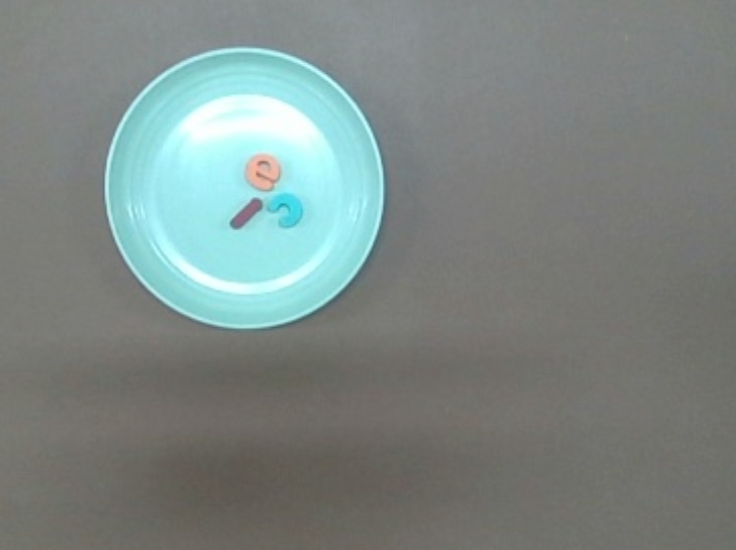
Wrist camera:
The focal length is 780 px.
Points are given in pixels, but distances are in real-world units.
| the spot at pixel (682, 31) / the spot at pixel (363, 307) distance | 30.3 centimeters |
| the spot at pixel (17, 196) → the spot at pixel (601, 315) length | 44.6 centimeters |
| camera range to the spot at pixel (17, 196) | 55.6 centimeters |
